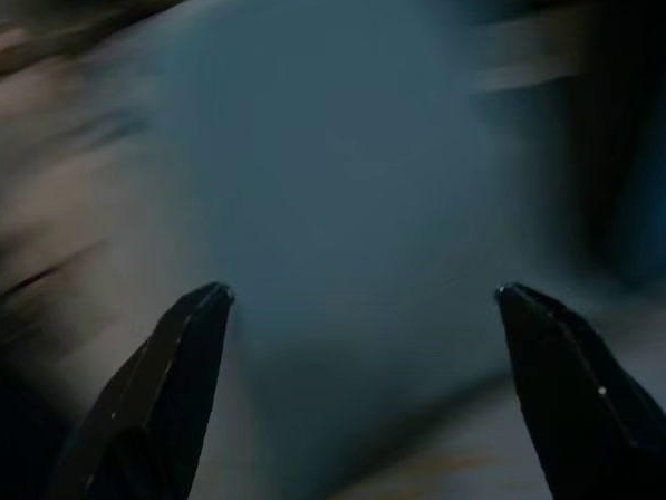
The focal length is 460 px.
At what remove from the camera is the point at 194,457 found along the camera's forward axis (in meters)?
0.086

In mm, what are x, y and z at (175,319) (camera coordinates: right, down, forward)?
(-30, 14, 87)

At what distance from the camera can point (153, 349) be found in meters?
0.080

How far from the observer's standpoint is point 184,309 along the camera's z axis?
9.2 centimetres

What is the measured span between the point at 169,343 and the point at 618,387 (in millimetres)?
77

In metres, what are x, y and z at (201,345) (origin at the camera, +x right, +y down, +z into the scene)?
(-0.027, 0.019, 0.091)

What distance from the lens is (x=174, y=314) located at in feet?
0.295

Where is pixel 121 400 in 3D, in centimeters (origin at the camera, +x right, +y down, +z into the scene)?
(-3.3, 2.4, 7.1)

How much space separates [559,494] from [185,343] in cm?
7.4

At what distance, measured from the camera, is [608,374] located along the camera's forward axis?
0.077 metres

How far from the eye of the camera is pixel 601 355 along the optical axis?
0.081m

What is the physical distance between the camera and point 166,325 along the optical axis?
0.085 m

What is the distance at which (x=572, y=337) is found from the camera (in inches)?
3.29

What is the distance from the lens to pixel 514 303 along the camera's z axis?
104 mm
